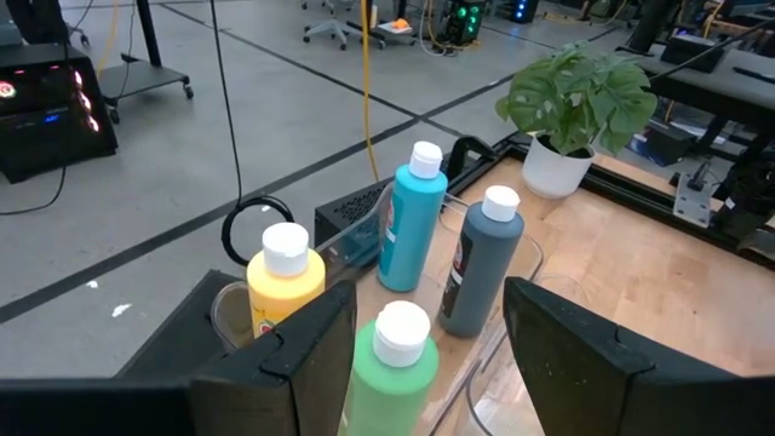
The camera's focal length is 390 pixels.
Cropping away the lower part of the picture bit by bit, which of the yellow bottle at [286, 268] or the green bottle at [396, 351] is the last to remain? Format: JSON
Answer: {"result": "the yellow bottle"}
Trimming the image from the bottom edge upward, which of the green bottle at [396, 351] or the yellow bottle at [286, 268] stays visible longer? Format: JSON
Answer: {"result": "the yellow bottle"}
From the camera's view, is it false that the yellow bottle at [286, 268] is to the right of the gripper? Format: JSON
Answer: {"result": "yes"}
